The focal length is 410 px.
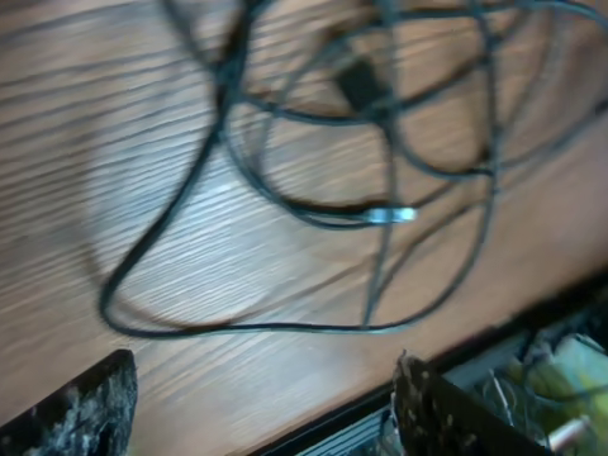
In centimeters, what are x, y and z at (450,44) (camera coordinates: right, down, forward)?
(6.4, -8.1, 18.6)

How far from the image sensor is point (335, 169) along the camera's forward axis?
0.200 metres

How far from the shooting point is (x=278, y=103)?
0.164 meters

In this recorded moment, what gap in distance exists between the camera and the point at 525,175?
0.281m

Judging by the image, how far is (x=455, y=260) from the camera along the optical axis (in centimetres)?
31.0

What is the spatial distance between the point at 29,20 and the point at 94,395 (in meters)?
0.106

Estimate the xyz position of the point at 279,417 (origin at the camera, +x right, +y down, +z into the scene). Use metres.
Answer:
(-0.021, 0.159, 0.342)

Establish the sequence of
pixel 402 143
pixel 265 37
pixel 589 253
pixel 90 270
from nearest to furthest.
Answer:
1. pixel 265 37
2. pixel 90 270
3. pixel 402 143
4. pixel 589 253

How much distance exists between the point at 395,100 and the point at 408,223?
0.286 feet

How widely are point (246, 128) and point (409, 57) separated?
0.078 meters

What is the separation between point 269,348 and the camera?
0.272 m

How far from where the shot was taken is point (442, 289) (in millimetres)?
331

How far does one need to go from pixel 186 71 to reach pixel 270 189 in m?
0.066

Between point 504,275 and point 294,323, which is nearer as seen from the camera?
point 294,323

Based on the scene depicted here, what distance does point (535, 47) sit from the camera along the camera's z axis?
211 millimetres

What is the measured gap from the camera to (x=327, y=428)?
395mm

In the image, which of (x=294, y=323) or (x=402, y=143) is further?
(x=294, y=323)
